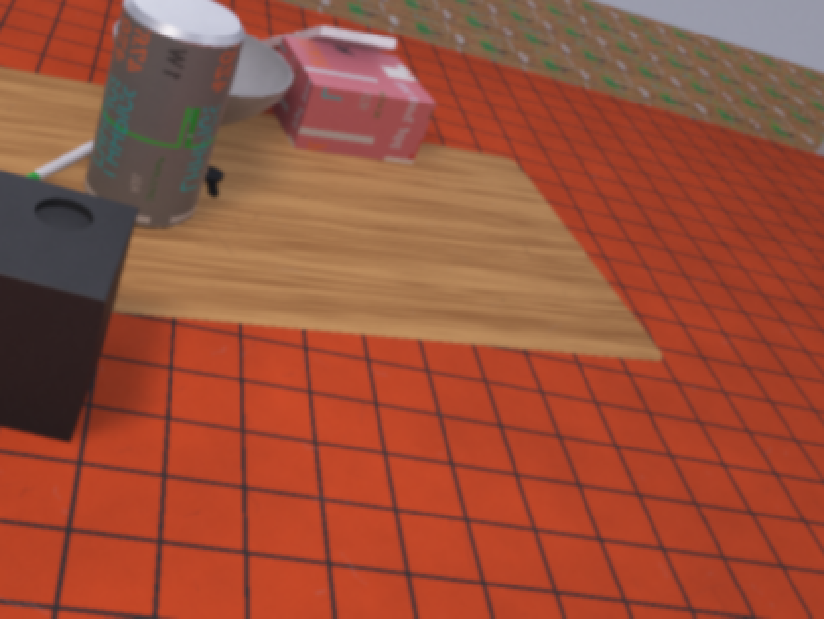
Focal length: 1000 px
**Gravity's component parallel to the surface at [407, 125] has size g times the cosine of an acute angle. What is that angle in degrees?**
0

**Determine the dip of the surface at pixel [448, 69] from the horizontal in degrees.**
0

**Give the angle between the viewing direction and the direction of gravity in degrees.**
58

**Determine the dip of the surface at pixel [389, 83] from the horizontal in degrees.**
0

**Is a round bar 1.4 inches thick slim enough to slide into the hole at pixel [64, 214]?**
no

